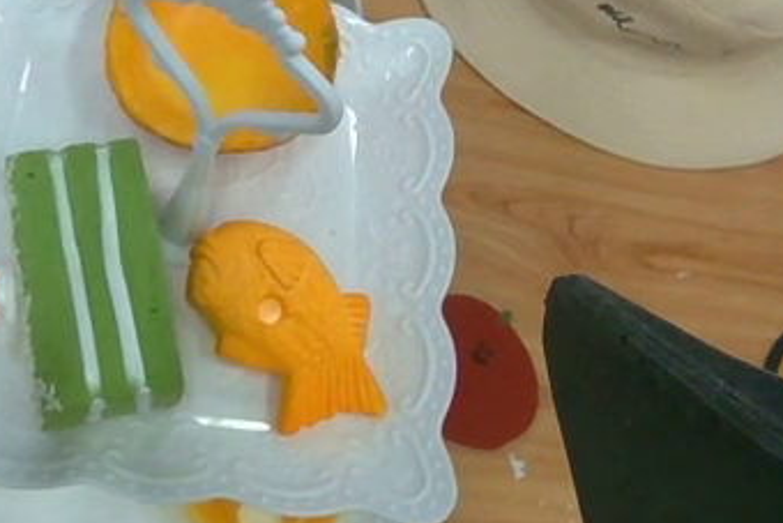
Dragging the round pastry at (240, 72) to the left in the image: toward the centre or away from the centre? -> away from the centre
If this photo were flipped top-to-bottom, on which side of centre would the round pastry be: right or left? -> left
